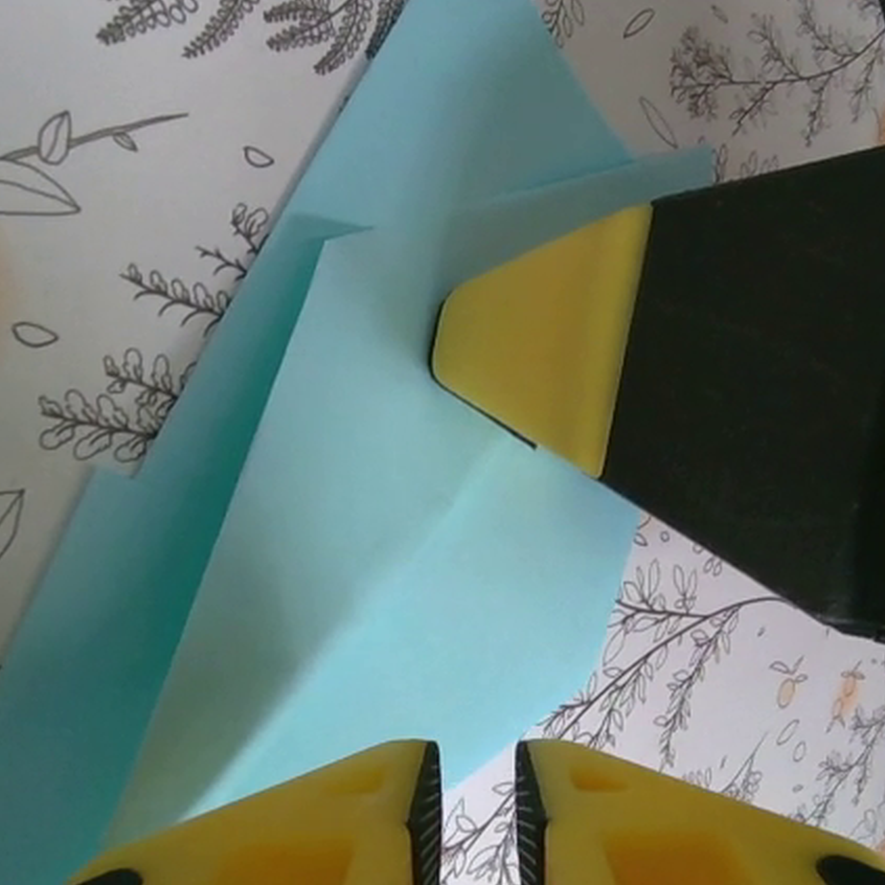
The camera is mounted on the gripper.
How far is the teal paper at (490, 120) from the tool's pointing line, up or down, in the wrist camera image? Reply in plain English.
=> Target offset 2.6 inches up.
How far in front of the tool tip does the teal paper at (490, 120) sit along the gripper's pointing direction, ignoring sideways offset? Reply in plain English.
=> 3.1 inches forward.
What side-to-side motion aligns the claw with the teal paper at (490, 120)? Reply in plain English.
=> 0.1 inches to the right to line up with the teal paper at (490, 120).
